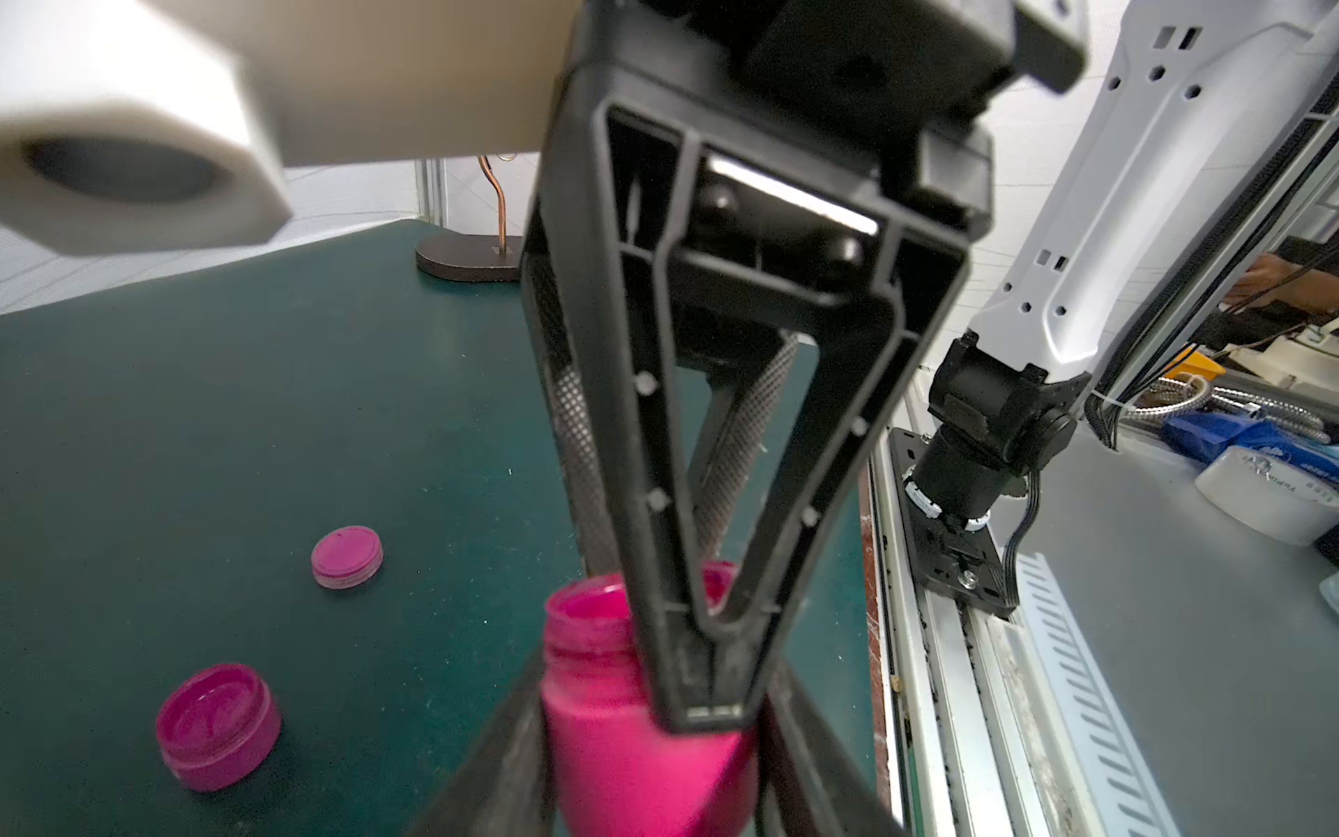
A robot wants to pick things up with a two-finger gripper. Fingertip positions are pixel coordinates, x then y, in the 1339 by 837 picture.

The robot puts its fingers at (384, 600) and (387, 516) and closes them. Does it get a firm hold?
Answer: No

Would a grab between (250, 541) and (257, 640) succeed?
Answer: No

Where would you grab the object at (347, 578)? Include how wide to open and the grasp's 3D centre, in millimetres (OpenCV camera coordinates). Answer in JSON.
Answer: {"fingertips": [[290, 582], [402, 542]], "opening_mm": 55, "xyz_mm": [-179, 84, 268]}

